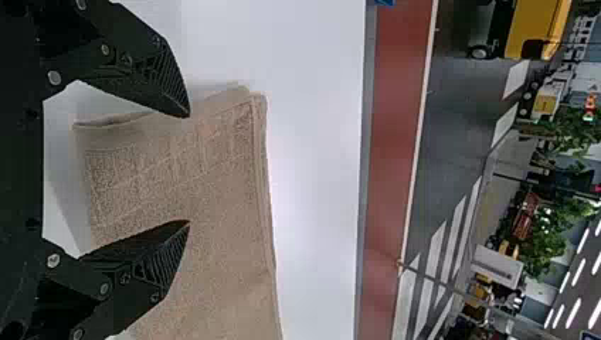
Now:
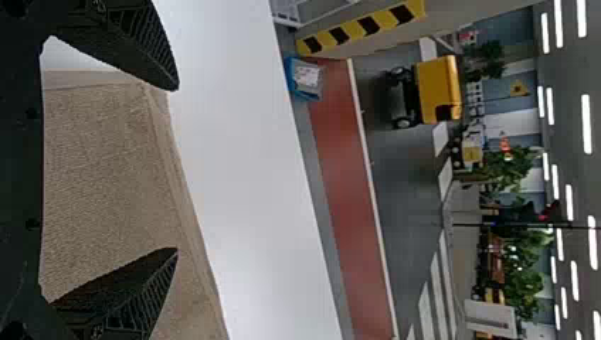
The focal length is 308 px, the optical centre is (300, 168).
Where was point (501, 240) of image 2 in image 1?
[538, 200]
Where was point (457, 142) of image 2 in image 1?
[533, 87]
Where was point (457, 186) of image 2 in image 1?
[513, 136]
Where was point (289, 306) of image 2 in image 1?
[316, 216]
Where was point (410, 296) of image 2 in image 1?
[426, 229]
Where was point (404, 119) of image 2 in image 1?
[482, 48]
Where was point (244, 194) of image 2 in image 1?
[294, 97]
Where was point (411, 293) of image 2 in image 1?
[428, 227]
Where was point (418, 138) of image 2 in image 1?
[491, 73]
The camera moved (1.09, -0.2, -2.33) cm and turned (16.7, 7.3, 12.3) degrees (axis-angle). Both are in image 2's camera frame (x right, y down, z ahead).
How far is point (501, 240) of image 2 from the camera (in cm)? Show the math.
Match in image 1: (538, 200)
Lens distortion: small
With the camera's turn undone = (538, 200) rotated by (-16.7, -7.3, -12.3) degrees = (501, 241)
Parallax in y = 241 - 240 = 1 px, too small to triangulate
Depth ≈ 1127.3 cm
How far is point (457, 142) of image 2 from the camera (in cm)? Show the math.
Match in image 1: (533, 87)
Lens distortion: small
With the camera's turn undone = (533, 87) rotated by (-16.7, -7.3, -12.3) degrees = (457, 143)
Parallax in y = 143 - 142 = 1 px, too small to triangulate
Depth ≈ 824.1 cm
